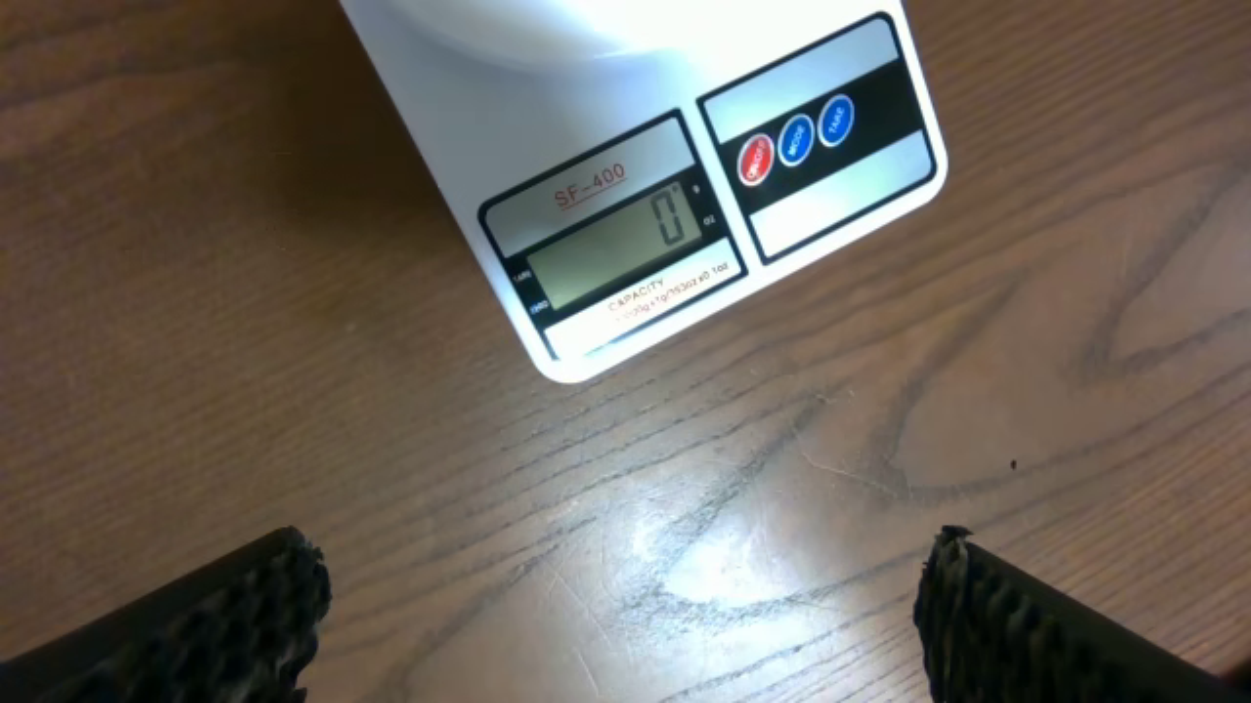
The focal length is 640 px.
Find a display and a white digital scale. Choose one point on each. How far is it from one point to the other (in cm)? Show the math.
Display: at (649, 227), depth ≈ 19.4 cm
White digital scale: at (671, 143), depth ≈ 19.0 cm
Gap in the image plane ≈ 2.5 cm
Depth gap = 19.4 − 19.0 = 0.4 cm
Total distance = √(gap in the image plane² + depth gap²) = √(2.5² + 0.4²) = 2.5 cm
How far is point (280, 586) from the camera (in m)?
0.086
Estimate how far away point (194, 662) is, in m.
0.071
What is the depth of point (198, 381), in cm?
19.8
